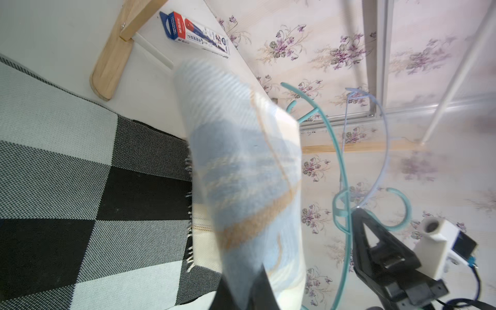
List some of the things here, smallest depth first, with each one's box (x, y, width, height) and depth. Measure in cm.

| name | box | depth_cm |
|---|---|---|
| black white checkered cloth | [0, 56, 220, 254] | 24.2 |
| wooden clothes rack | [90, 0, 77, 101] | 25.8 |
| toothpaste box | [159, 12, 71, 46] | 36.1 |

